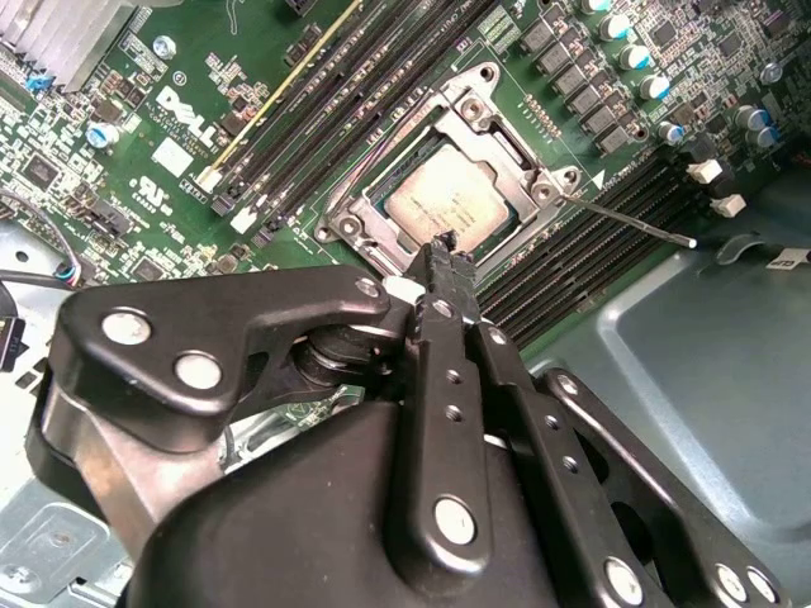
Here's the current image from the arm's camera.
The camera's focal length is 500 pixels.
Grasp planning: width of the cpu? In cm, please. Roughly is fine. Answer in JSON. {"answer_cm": 4}
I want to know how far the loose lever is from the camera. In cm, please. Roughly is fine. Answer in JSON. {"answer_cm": 22}
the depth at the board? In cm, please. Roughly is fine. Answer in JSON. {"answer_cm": 20}
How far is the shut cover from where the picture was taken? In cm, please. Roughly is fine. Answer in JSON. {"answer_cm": 20}
